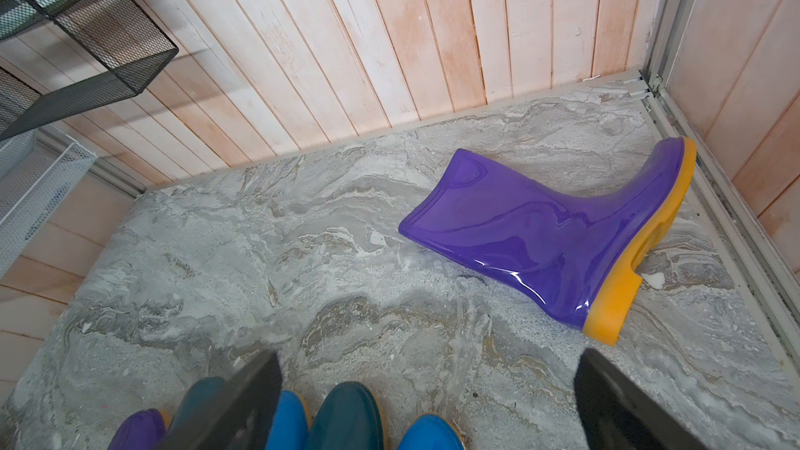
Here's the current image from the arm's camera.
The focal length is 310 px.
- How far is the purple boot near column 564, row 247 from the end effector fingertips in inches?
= 11.3
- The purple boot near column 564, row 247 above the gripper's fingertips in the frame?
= yes
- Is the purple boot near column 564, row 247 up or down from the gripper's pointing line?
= down
